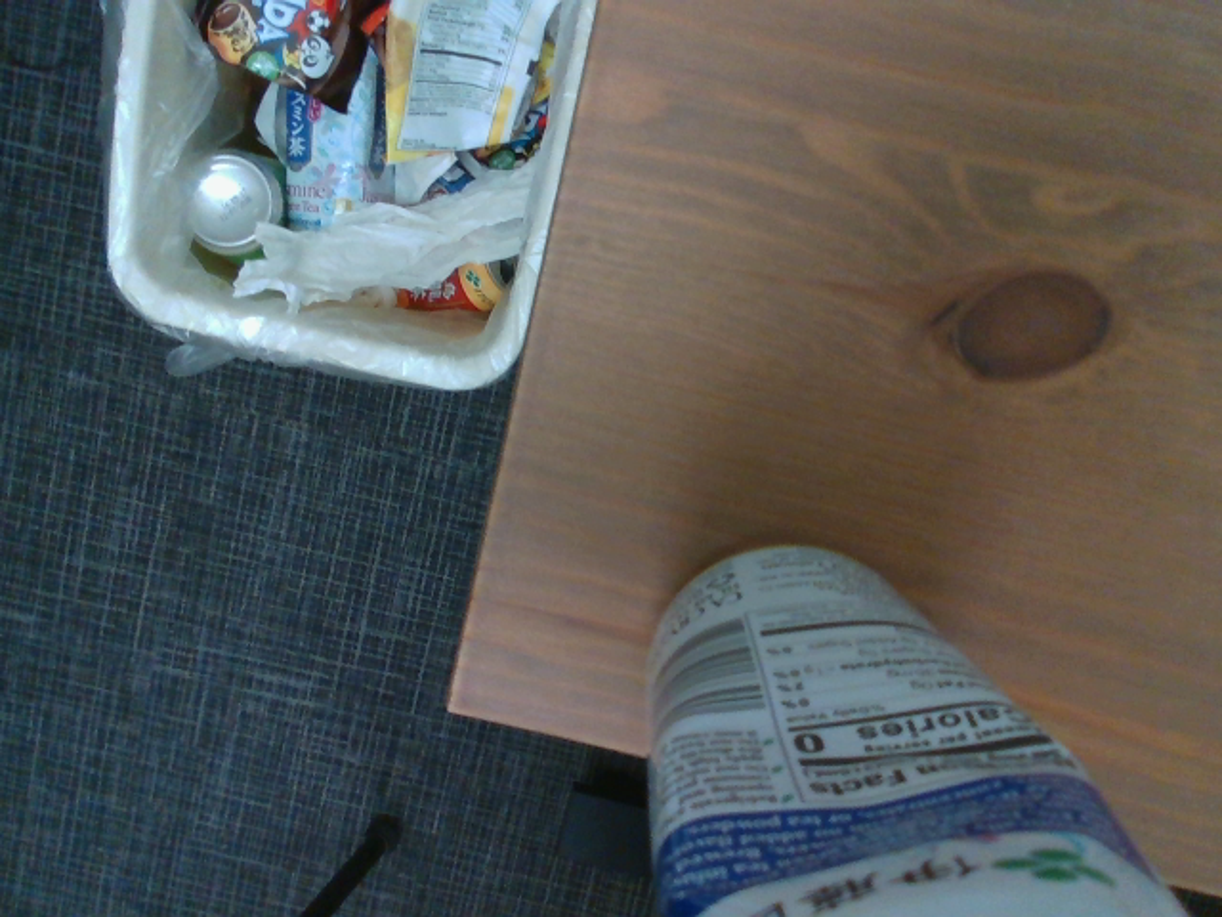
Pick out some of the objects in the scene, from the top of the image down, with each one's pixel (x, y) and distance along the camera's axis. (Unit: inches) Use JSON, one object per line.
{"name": "red snack package", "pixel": [316, 48], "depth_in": 24.1}
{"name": "white trash bin", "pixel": [159, 69], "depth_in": 22.8}
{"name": "yellow and white packet", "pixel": [459, 73], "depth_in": 24.7}
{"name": "silver can", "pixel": [235, 191], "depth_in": 24.6}
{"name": "crumpled white plastic bag", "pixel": [375, 245], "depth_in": 25.0}

